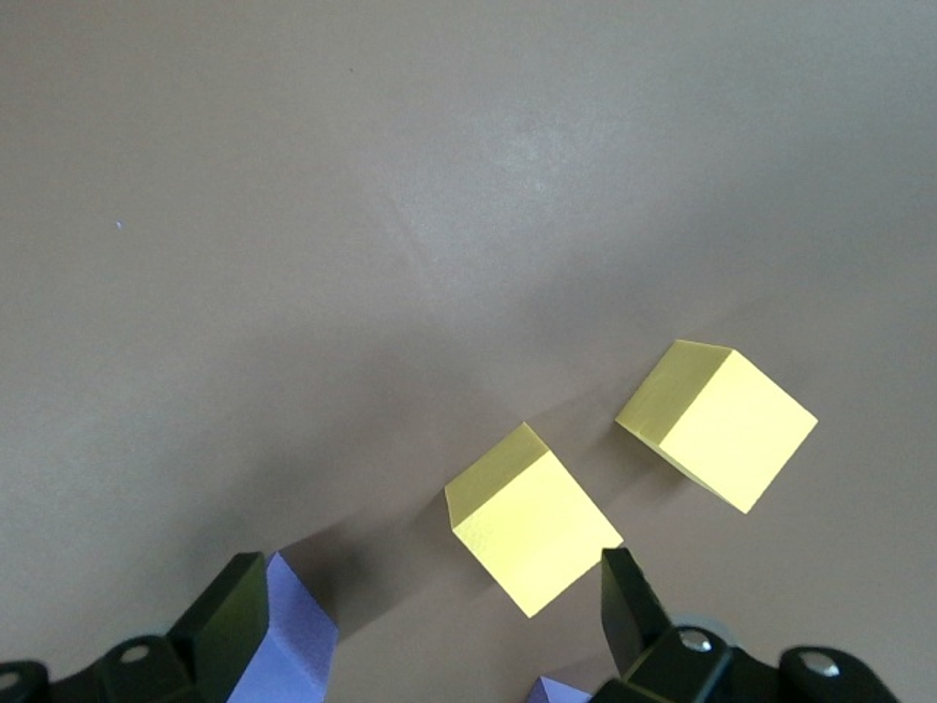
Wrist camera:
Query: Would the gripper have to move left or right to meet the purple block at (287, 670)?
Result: Left.
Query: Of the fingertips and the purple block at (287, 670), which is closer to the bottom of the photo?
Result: The purple block at (287, 670).
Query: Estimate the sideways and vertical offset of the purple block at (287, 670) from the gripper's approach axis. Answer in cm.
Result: Left by 8 cm and down by 10 cm.
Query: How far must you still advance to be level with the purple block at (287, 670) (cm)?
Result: 9 cm.
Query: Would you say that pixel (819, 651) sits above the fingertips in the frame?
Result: No.
